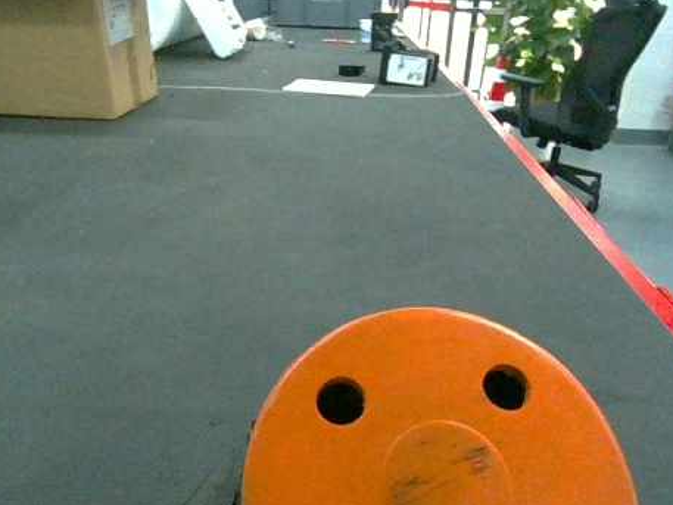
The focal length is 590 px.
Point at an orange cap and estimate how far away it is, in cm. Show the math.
Position in the image: (441, 485)
Endpoints: (245, 480), (631, 480)
Apparent span = 631 - 245 = 386 px
Physical span: about 4.5 cm
Distance = focal length * physical span / apparent span = 590 * 4.5 / 386 = 6.9 cm
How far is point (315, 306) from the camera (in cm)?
57.0
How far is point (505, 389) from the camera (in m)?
0.07
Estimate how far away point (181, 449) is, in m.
0.40
